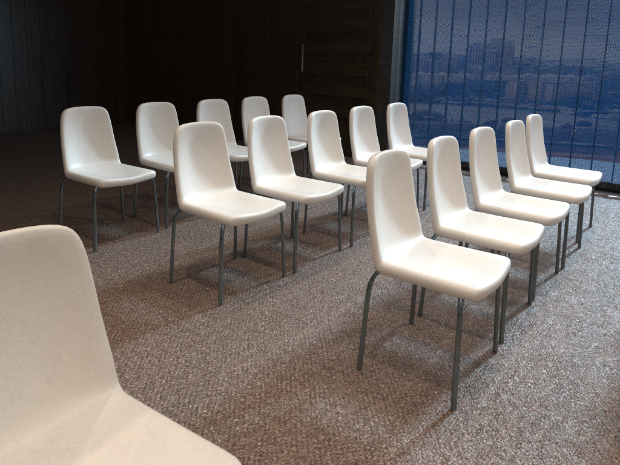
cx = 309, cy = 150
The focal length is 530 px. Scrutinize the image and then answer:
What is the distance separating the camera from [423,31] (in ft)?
21.3

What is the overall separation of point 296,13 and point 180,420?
6144 millimetres

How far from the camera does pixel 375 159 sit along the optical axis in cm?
220

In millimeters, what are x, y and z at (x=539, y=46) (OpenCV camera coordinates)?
(2481, -1129, 5745)

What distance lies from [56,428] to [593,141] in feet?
18.4

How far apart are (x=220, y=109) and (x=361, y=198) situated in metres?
1.55

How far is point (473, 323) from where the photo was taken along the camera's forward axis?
2.66 meters

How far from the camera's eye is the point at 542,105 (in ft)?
19.0

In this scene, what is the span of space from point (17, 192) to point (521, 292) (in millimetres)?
4277

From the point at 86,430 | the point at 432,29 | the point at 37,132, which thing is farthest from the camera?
the point at 37,132

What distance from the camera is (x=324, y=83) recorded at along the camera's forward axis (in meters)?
7.25

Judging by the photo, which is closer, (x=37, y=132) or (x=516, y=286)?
(x=516, y=286)

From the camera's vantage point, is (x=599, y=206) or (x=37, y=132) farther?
(x=37, y=132)

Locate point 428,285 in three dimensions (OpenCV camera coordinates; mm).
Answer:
(454, 517, 2035)

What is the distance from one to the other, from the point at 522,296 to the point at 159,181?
144 inches

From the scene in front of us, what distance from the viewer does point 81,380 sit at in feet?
4.10

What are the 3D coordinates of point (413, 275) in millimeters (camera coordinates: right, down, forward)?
(406, 487, 2073)

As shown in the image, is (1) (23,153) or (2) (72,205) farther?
(1) (23,153)

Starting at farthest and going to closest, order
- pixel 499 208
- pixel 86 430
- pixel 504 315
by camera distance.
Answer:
pixel 499 208, pixel 504 315, pixel 86 430

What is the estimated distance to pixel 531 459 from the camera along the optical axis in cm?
176

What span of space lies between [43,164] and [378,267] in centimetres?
512

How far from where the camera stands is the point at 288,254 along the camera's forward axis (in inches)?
139

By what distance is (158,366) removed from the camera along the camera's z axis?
2212mm
